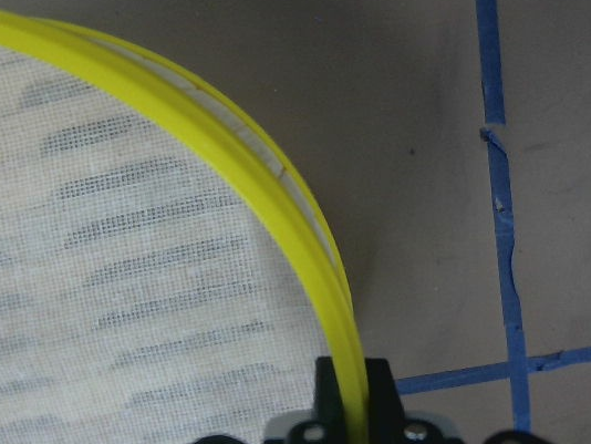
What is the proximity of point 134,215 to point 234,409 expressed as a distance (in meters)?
0.070

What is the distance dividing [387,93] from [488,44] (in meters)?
0.054

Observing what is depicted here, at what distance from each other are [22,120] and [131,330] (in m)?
0.070

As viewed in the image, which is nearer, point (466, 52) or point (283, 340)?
point (283, 340)

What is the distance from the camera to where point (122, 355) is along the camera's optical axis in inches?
6.60

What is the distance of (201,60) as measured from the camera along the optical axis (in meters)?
0.245

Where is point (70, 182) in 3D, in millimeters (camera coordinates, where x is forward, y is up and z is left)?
(151, 12, 65)

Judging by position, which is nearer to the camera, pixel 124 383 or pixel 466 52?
pixel 124 383

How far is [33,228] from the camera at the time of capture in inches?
6.18

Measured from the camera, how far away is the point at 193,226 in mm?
154

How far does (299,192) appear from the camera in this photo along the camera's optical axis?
0.122 meters

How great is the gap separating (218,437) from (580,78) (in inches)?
9.39

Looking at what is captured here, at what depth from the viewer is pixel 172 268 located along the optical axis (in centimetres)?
15.9

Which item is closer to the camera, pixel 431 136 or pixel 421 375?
pixel 431 136

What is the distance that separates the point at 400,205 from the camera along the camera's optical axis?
261mm

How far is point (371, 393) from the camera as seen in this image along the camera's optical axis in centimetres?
13.6

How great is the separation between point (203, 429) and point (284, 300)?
53 mm

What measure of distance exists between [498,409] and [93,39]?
0.277m

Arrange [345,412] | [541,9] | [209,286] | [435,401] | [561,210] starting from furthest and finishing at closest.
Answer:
[435,401], [561,210], [541,9], [209,286], [345,412]

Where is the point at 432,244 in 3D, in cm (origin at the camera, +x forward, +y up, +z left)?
(26.6, -1.1, -7.1)

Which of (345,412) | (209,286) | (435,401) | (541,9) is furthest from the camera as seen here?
(435,401)

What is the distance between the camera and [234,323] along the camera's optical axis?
16.2 centimetres

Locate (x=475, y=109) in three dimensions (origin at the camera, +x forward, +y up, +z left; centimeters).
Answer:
(25.1, 5.6, -8.9)
